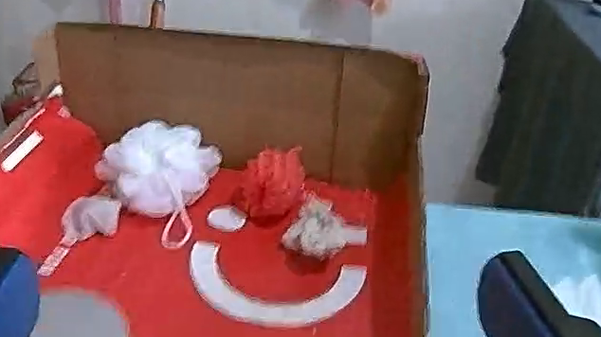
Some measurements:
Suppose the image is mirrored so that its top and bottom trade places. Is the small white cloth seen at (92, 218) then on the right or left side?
Left
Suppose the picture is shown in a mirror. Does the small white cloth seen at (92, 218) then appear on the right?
Yes
